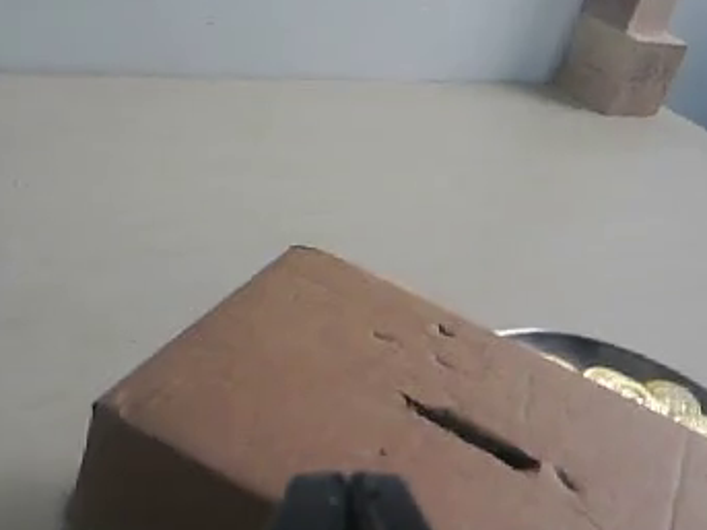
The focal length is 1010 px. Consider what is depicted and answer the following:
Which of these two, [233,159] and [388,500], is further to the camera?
[233,159]

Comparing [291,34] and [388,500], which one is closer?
[388,500]

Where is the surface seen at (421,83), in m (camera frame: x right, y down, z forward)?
(0.061, -0.164, 0.917)

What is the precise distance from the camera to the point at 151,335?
472 mm

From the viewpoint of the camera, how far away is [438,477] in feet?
0.896

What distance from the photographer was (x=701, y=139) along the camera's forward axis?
1.014 m

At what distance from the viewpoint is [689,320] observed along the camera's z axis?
25.68 inches

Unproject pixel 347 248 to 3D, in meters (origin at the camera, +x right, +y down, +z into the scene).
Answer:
(-0.004, -0.010, 0.603)

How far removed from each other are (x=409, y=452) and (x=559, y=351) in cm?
28.6

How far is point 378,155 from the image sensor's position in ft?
2.432

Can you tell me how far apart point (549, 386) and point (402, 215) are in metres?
0.343

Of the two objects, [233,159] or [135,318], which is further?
[233,159]

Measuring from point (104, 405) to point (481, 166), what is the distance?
1.830ft

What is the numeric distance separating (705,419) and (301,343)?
11.85 inches

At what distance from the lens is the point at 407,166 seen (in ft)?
2.424

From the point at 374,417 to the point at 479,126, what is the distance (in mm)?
602

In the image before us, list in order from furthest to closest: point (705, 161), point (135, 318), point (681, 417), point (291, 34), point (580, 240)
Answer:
point (705, 161)
point (291, 34)
point (580, 240)
point (681, 417)
point (135, 318)

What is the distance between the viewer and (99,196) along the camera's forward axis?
1.872 ft

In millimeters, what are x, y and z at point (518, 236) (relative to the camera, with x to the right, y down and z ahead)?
(112, -20, 688)

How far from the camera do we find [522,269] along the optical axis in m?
0.647

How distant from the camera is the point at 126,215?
0.561 meters

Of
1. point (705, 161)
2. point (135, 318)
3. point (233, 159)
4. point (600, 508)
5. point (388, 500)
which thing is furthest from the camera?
point (705, 161)
